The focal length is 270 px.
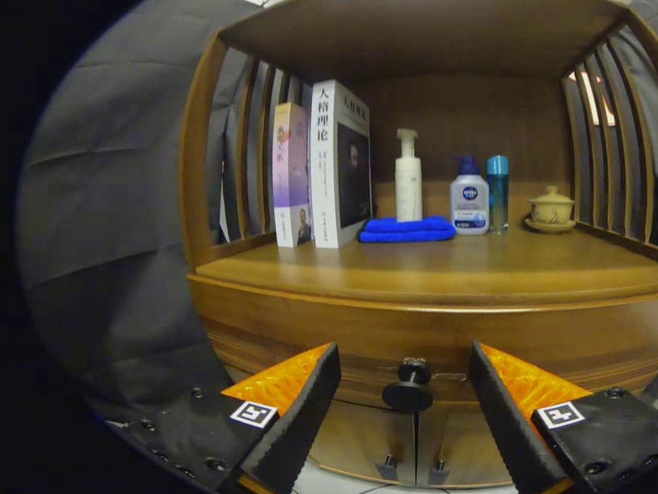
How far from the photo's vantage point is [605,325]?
110mm

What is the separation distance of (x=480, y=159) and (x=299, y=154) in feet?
1.081

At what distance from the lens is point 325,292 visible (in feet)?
0.724

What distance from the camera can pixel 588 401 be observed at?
0.143 ft

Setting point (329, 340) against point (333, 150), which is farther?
point (333, 150)

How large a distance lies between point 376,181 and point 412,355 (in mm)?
416

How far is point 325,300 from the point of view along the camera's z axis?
214 millimetres

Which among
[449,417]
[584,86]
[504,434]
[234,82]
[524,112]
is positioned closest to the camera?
[504,434]

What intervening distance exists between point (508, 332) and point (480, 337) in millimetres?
21

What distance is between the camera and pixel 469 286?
0.184 m

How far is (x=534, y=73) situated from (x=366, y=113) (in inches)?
14.21

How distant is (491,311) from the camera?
0.498 ft

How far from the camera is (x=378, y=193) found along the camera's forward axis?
522 millimetres

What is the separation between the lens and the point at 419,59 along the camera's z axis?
36.4 cm

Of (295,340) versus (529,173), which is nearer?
(295,340)

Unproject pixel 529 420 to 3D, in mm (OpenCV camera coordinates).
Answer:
(60, 71, 54)

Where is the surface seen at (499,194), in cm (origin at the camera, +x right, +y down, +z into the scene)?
(26.0, -9.6, 35.2)

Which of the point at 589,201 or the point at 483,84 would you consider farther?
the point at 483,84

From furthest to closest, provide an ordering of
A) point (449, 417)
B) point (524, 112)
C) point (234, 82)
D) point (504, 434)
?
point (234, 82) → point (524, 112) → point (449, 417) → point (504, 434)

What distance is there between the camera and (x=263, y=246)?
0.409m

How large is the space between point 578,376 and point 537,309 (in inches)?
3.82

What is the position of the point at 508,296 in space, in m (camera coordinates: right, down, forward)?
(0.122, 0.042, 0.154)

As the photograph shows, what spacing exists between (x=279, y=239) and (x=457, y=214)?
270 mm
